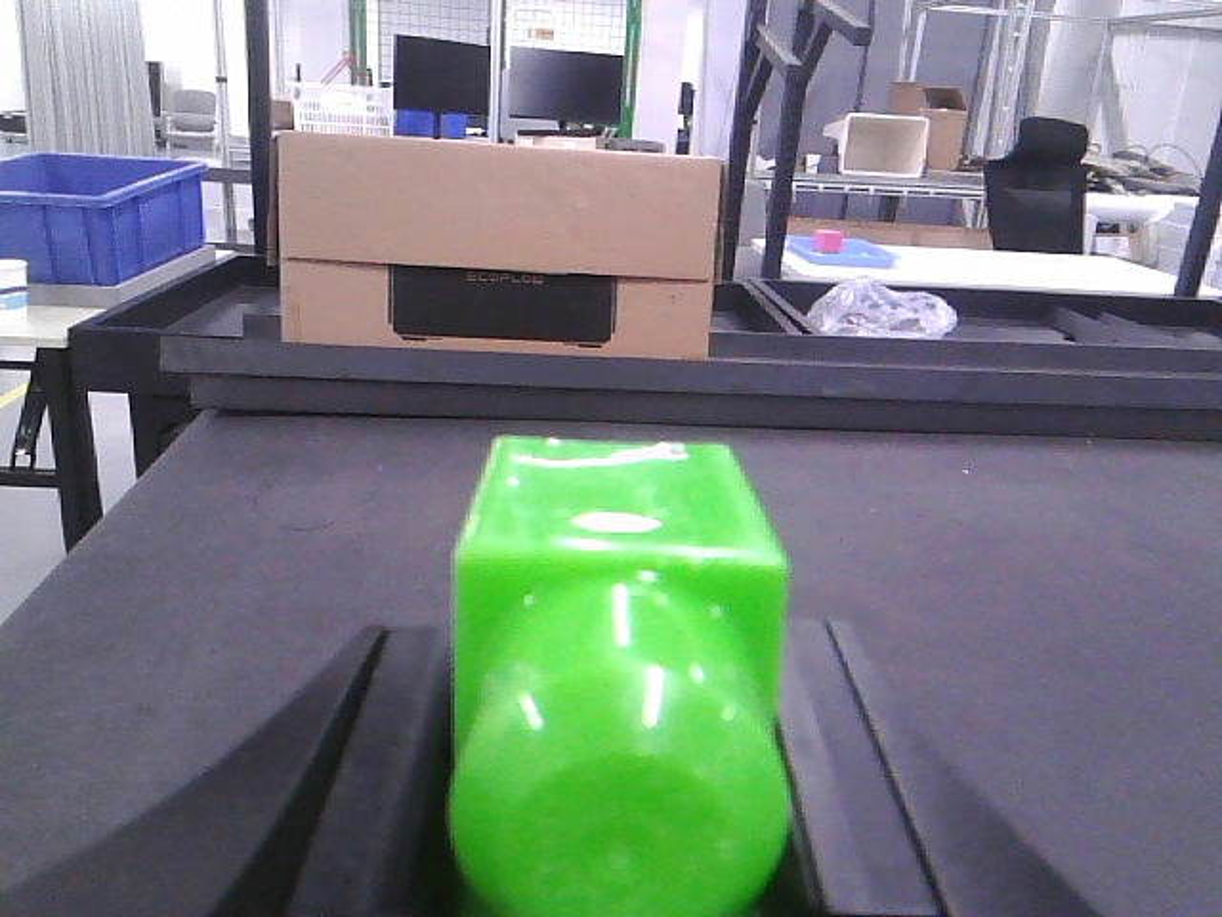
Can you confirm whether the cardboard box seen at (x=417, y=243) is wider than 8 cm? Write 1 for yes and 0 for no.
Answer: 1
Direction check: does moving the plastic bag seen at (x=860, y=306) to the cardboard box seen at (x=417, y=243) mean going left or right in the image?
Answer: Left.
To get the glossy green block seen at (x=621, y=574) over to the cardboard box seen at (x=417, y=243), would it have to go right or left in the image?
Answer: Left.
